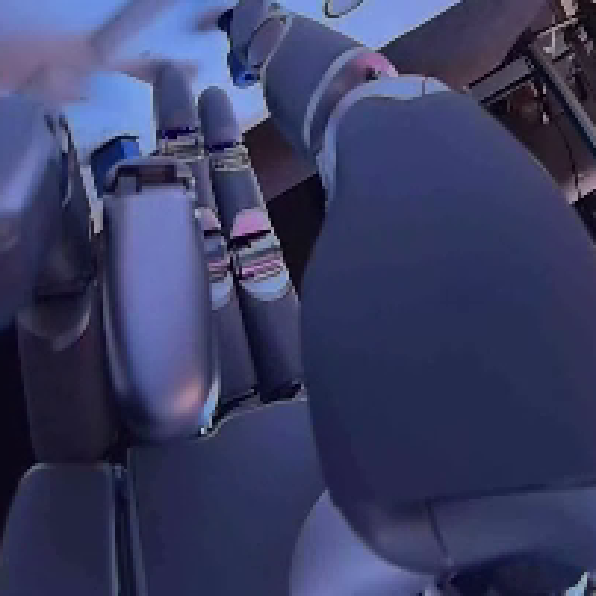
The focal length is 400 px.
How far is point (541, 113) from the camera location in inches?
49.09

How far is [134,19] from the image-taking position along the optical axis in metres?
0.102

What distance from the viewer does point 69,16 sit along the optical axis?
0.089 meters

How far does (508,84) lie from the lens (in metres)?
1.184

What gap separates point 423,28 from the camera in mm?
236

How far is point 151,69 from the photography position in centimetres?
12.9

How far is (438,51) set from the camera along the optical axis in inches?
11.95

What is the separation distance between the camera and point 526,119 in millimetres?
1307

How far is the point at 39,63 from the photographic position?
0.331 ft
